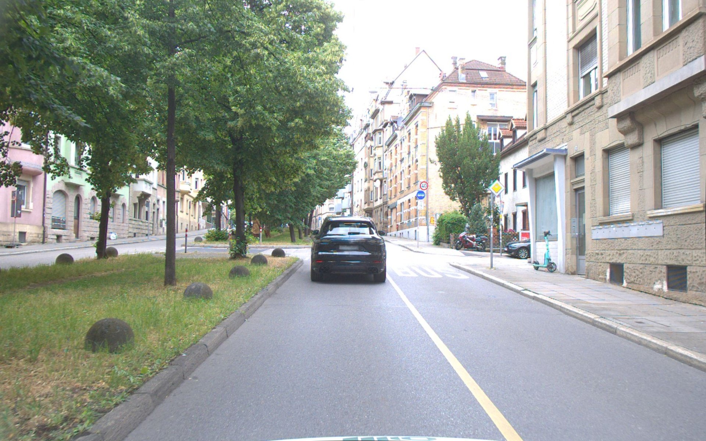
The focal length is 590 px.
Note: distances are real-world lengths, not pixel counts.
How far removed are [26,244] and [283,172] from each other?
21203mm

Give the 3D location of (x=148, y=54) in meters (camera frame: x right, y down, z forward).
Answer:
(-3.60, -2.65, 10.16)

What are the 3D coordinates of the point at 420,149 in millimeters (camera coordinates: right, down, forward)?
(5645, -5867, 53976)

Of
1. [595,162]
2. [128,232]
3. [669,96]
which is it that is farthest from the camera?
[128,232]

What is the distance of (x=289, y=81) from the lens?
12421mm

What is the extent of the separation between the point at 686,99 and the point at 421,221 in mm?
42117

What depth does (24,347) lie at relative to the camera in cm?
587

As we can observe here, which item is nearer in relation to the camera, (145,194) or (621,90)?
(621,90)

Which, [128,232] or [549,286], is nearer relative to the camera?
[549,286]

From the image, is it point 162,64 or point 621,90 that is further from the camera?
point 621,90

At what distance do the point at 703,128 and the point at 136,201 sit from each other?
156 ft

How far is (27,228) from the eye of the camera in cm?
3389

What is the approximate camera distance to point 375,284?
49.6 ft

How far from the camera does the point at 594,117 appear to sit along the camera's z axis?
16214 millimetres

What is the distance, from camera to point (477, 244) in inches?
1469

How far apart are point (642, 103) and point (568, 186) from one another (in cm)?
545

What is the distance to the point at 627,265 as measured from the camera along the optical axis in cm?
1432

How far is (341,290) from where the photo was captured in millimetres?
13429

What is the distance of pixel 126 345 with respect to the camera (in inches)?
236

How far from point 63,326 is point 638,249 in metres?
12.1

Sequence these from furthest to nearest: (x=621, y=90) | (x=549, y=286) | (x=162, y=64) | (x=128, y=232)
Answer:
1. (x=128, y=232)
2. (x=549, y=286)
3. (x=621, y=90)
4. (x=162, y=64)

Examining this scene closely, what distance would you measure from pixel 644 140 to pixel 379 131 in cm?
6499

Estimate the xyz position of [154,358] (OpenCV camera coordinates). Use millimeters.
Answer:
(-1975, 1314, 5756)
